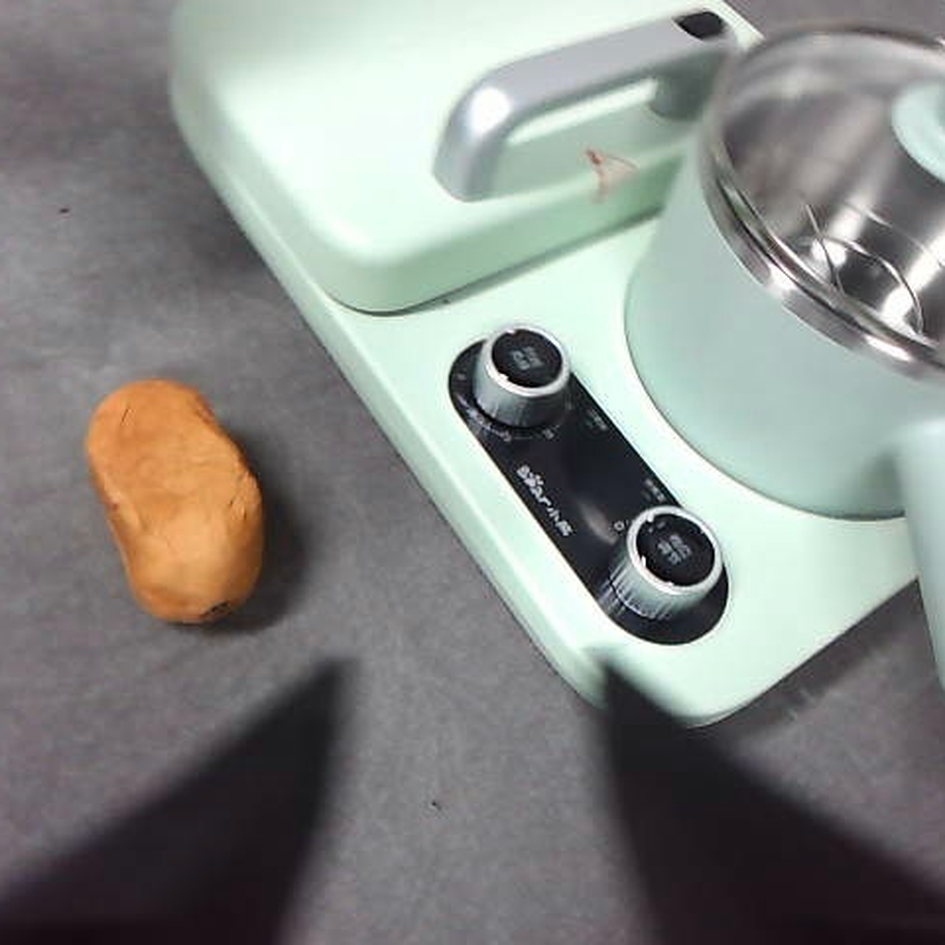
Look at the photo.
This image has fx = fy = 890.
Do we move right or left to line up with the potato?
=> left
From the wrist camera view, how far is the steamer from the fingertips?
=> around 19.9 cm
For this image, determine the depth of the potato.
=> around 30.1 cm
